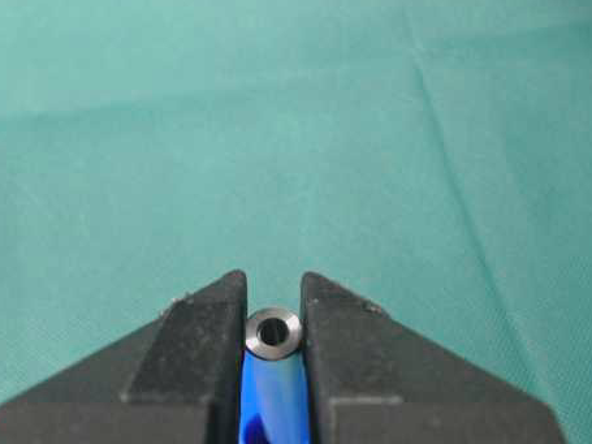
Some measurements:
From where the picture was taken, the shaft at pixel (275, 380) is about 6.0 inches away.
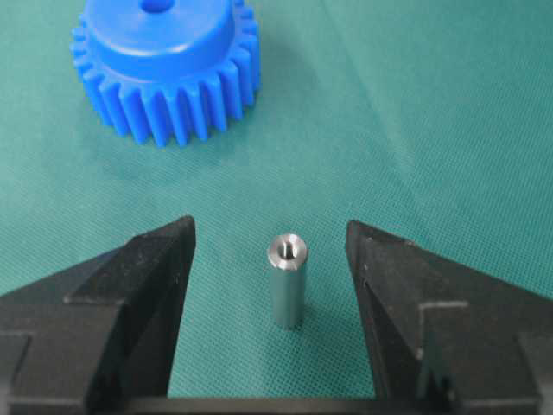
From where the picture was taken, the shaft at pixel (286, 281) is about 6.5 inches away.
